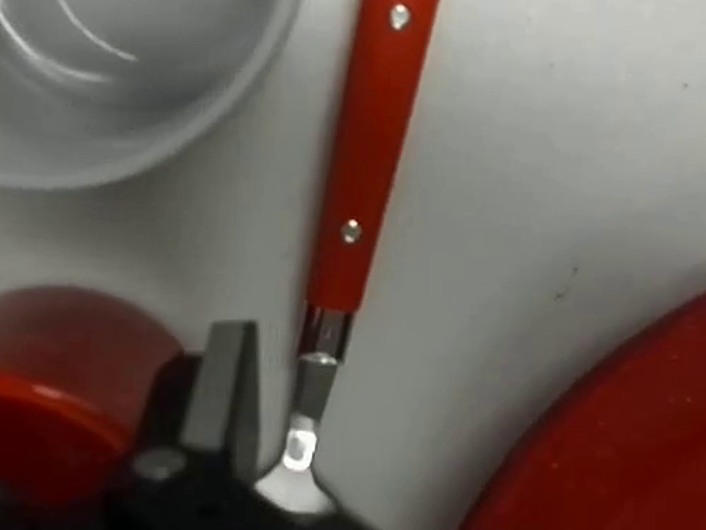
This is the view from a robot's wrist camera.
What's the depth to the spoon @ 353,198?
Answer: 246 mm
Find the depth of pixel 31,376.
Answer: 182 mm
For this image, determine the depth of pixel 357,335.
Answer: 261 mm
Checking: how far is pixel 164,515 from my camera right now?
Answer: 107 mm
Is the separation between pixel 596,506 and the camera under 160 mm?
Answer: No
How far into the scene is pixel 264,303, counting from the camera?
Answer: 259 mm
